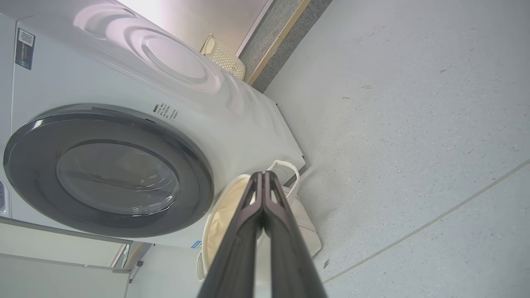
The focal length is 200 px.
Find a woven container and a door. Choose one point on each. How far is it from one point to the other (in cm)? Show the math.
Woven container: at (223, 58), depth ≈ 109.7 cm
Door: at (195, 173), depth ≈ 54.5 cm
Gap across the image ≈ 55.7 cm
Depth gap = 109.7 - 54.5 = 55.2 cm
Straight-line distance = sqrt(gap across the image^2 + depth gap^2) = sqrt(55.7^2 + 55.2^2) = 78.4 cm
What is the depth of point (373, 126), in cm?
57.3
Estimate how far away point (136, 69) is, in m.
0.418
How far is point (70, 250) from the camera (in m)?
2.043
